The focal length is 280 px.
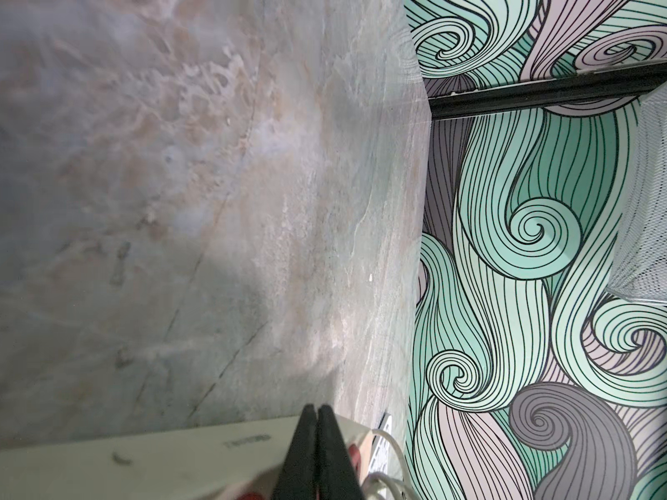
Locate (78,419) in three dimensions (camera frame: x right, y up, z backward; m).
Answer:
(-0.057, -0.035, -0.058)

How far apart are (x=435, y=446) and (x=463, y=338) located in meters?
0.230

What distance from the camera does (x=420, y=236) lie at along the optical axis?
51.0 centimetres

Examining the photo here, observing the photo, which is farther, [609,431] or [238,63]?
[609,431]

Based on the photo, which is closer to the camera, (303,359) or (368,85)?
(303,359)

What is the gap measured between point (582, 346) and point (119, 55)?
0.680 meters

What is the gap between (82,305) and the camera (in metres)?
0.057

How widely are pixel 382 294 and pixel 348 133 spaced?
16.4 cm

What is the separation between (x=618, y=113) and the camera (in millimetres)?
477

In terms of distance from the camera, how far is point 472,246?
564mm

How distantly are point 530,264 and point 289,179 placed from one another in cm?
55.5

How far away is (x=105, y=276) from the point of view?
60mm

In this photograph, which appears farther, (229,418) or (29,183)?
(229,418)

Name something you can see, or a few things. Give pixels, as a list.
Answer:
- power strip [136,458]

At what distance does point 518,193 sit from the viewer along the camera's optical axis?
0.534 m

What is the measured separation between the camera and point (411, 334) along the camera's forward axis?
52.2 cm

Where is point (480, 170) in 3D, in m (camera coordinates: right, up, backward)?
(0.278, 0.140, -0.556)

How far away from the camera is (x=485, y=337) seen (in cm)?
56.2
